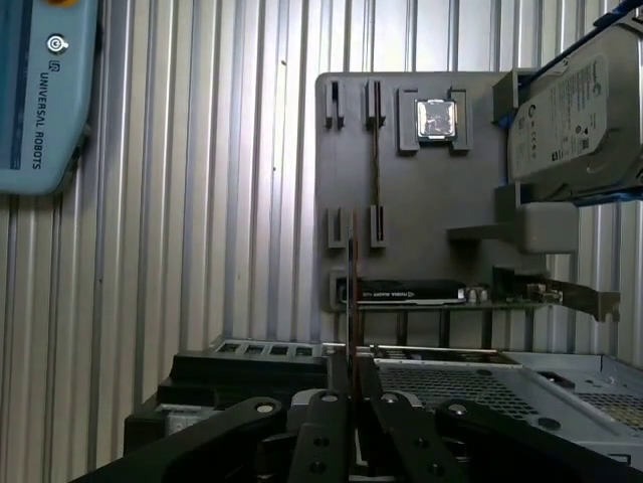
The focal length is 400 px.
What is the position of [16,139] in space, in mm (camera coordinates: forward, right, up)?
(322, -251, 88)

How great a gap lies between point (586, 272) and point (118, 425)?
0.450 meters

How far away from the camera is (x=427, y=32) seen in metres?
0.361

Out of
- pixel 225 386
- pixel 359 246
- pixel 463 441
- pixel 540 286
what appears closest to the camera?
pixel 463 441

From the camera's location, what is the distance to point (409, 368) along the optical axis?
0.291 metres

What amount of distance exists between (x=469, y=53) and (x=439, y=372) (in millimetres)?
283

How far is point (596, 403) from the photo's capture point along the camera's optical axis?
0.264 meters

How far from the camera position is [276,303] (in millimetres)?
358

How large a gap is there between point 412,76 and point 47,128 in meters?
0.312

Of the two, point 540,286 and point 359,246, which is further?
point 359,246

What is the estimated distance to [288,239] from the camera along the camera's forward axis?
0.359 meters

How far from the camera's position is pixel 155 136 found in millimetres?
358

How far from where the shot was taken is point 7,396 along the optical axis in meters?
0.359

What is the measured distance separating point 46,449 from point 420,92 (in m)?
0.466

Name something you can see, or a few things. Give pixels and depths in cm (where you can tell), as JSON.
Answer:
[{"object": "ram", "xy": [352, 292]}, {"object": "CPU chip", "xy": [437, 118], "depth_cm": 34.1}]

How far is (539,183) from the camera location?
30.0 centimetres

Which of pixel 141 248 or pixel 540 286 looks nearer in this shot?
pixel 540 286

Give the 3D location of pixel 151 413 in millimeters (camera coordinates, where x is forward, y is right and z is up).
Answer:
(192, -83, -81)
